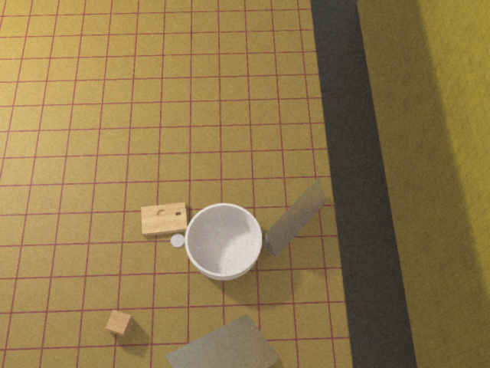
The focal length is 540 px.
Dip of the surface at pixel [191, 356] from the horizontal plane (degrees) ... 42
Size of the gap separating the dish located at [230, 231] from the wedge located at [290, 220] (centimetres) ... 0.5
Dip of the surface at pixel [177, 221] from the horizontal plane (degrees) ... 0
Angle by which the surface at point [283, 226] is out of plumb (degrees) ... 21
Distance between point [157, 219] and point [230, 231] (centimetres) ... 12.1
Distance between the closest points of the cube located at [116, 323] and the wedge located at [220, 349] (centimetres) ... 8.7
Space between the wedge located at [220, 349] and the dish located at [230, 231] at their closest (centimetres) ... 5.6
